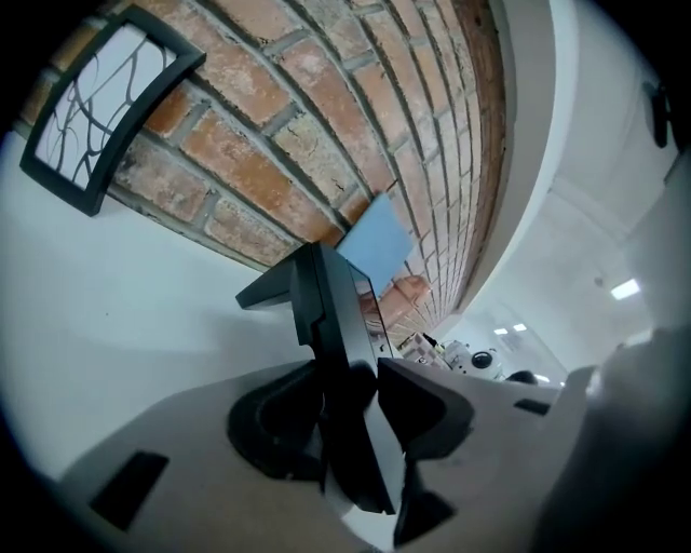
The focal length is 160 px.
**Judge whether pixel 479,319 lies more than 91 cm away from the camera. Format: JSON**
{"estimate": true}

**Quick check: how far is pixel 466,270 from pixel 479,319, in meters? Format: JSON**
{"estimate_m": 2.08}

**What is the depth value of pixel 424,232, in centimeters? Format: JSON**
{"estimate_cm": 37}

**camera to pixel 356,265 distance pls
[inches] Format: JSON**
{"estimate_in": 10}

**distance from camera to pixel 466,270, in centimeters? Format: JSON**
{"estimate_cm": 95}

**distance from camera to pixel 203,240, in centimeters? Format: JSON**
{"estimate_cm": 14}

